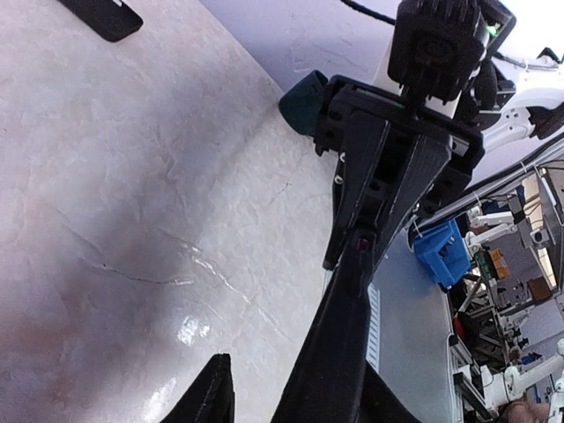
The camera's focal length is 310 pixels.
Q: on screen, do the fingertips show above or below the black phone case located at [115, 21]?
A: In the picture, the fingertips are below the black phone case located at [115, 21].
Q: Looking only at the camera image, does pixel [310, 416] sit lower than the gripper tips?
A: Yes.
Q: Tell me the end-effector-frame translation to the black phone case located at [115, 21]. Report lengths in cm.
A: 18.6 centimeters left, 16.0 centimeters up and 26.9 centimeters forward in the gripper frame.
